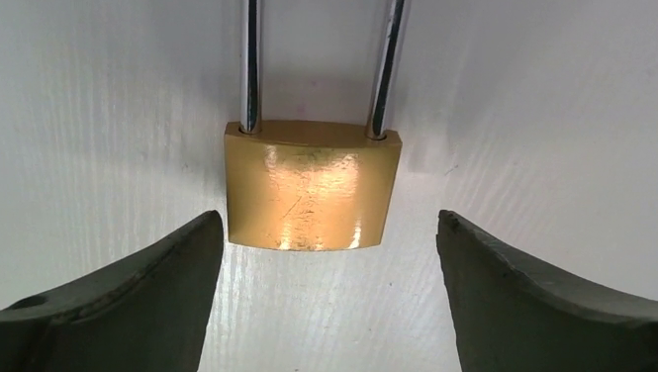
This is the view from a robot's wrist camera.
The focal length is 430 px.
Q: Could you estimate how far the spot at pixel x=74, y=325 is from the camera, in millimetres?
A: 65 millimetres
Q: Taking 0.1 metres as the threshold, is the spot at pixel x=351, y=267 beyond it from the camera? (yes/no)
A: Yes
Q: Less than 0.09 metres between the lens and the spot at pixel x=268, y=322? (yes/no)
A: No
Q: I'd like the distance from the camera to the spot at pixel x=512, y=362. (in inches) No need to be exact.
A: 3 inches
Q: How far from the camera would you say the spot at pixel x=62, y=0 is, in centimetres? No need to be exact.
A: 12 centimetres
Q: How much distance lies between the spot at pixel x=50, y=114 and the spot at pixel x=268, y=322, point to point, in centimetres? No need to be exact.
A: 13 centimetres
